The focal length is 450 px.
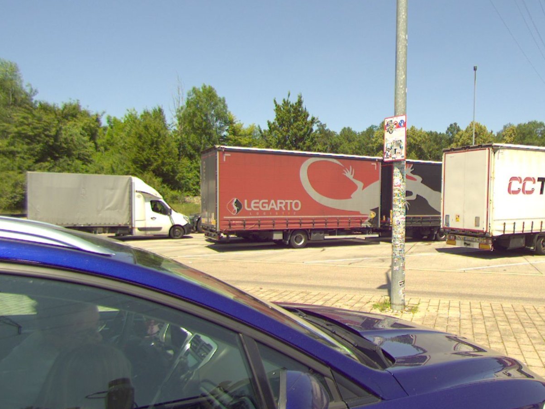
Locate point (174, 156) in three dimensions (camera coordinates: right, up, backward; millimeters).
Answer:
(-8589, 4067, -41968)

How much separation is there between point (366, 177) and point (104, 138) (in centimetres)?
3375

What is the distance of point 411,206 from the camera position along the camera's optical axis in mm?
21419

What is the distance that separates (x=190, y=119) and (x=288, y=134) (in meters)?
9.63

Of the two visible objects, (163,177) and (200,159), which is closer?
(200,159)

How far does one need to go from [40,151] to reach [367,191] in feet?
98.0

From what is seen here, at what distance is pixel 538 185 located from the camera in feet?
51.9

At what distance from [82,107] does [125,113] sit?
9.86 meters

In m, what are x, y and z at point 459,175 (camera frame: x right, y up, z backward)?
(7.09, 1.08, -16.11)

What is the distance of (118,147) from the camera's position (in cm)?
4444

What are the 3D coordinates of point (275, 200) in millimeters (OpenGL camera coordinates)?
(168, 161, -18765)

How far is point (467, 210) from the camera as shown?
15721 millimetres

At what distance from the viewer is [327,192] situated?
19.7 metres

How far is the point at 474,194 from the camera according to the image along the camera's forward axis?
15.4 metres

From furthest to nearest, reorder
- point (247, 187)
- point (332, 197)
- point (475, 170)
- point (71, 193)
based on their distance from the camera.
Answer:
point (71, 193)
point (332, 197)
point (247, 187)
point (475, 170)

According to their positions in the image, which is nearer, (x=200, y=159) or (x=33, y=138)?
(x=200, y=159)

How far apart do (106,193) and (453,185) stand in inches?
643

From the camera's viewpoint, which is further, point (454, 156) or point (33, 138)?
point (33, 138)

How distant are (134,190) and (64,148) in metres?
20.3

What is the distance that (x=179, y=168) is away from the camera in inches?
1712

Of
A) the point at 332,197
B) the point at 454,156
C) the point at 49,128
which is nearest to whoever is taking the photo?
the point at 454,156

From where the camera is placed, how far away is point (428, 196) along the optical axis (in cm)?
2189

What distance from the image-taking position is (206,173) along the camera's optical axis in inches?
745
